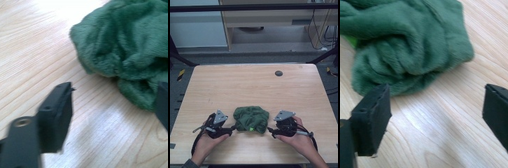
1. Which one is farther, camera-wise: the point at (x=71, y=145) or the cloth at (x=164, y=45)?
The point at (x=71, y=145).
2. depth from camera for the point at (x=1, y=125)
14.7 cm.
3. Say whether the point at (x=100, y=160) sits closer to the lens than the point at (x=23, y=85) does. Reply YES or NO.
YES.
4. Estimate depth: the point at (x=12, y=148).
5.6 cm.
5. From this vantage point, how far off is the point at (x=149, y=26)?
12.0 cm.
6. What's the distance from my viewpoint to the point at (x=127, y=49)?
12.3 cm.
